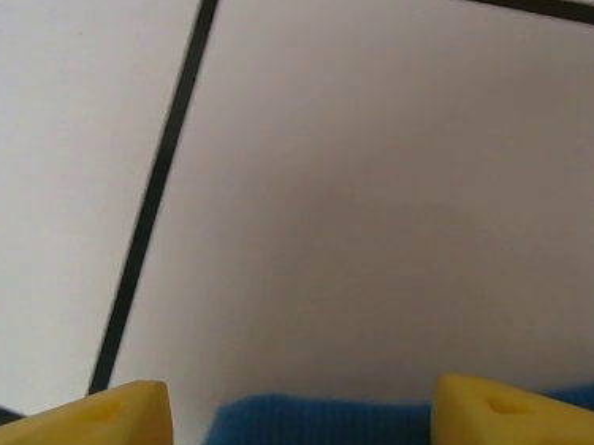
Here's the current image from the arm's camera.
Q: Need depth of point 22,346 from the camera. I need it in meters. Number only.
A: 0.121
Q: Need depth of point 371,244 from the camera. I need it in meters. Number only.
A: 0.113
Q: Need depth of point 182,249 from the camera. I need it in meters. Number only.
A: 0.117
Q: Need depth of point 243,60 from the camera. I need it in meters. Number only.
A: 0.118
